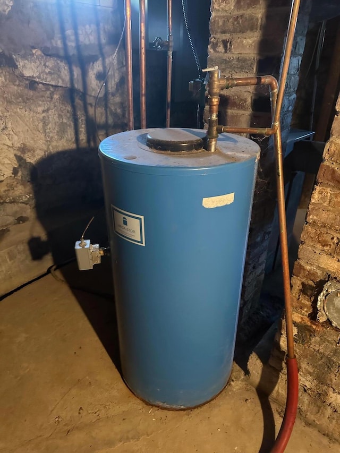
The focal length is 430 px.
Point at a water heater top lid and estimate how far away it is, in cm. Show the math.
Location: (172, 161)
Endpoints: (99, 150), (258, 152)
Size in pixels = sqrt((258 - 99)^2 + (152 - 150)^2) = 159 px
Real size ≈ 58.0 cm
Depth = focal length * real size / size in pixels = 430 * 58.0 / 159 = 156.9 cm
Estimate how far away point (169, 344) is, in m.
1.798
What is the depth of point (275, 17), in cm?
180.8
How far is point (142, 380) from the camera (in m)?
1.981
